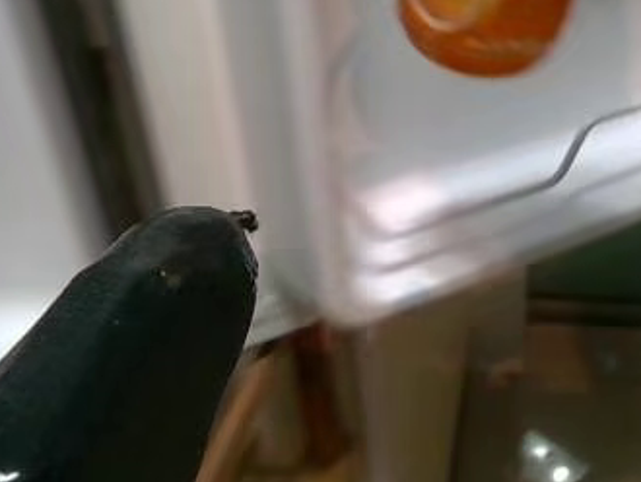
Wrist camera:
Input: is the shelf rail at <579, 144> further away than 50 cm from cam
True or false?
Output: False.
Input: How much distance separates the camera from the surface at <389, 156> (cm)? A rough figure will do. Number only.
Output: 33
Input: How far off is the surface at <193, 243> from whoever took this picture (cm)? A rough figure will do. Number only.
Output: 9
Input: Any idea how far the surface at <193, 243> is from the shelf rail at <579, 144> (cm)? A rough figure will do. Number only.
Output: 30
